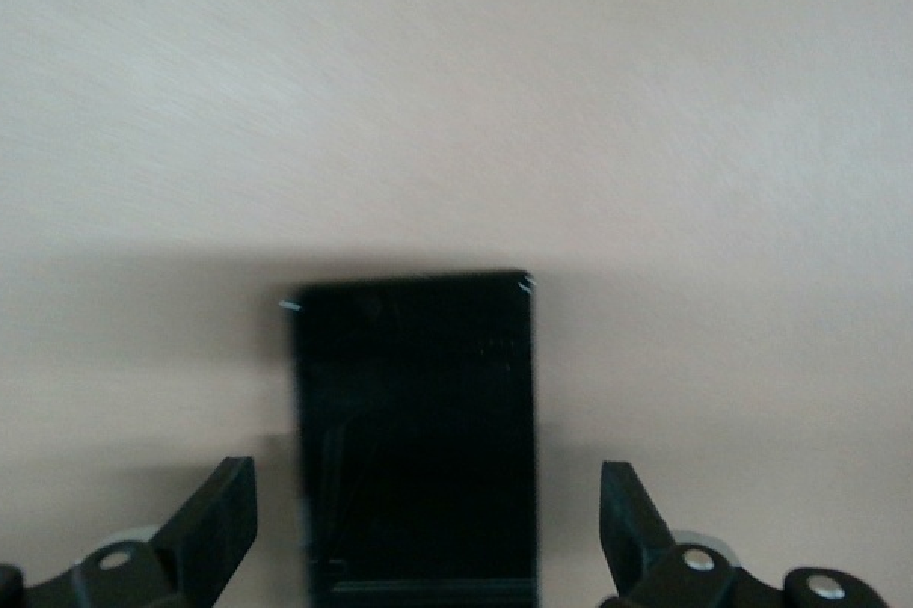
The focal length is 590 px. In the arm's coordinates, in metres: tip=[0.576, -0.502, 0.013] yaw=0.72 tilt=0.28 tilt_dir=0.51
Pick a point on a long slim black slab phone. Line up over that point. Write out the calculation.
Long slim black slab phone: at (417, 435)
Spot straight below the gripper: (427, 468)
Gap right in the picture ≈ -0.002 m
Gap up in the picture ≈ 0.010 m
Picture right, in the arm's axes = (cos(yaw), sin(yaw)) = (cos(0.72), sin(0.72)) = (0.752, 0.659)
Picture up, in the arm's axes = (-sin(yaw), cos(yaw)) = (-0.659, 0.752)
Move = gap right · picture right + gap up · picture up = -0.002 · (0.752, 0.659) + 0.010 · (-0.659, 0.752) = (-0.008, 0.006) m
New position = tip + move = (0.576, -0.502) + (-0.008, 0.006) = (0.568, -0.496) m
Distance to move = √((-0.008)² + 0.006²) = 0.010 m
Lined up before moving (within 0.02 m)? 0.010 < 0.02, so yes
